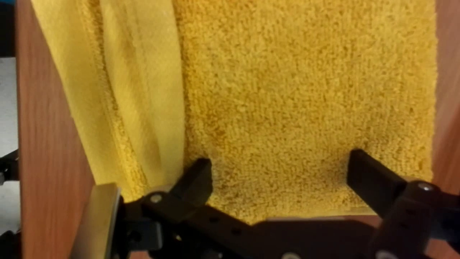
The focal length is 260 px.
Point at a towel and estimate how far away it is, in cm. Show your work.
Location: (294, 83)
Opposite edges: (70, 112), (435, 112)
Apparent size = 435 - 70 = 365 px
Real size ~ 19.5 cm
Distance from the camera = focal length * real size / apparent size = 260 * 19.5 / 365 = 13.9 cm
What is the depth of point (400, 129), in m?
0.147
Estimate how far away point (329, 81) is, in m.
0.139
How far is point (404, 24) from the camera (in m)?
0.134
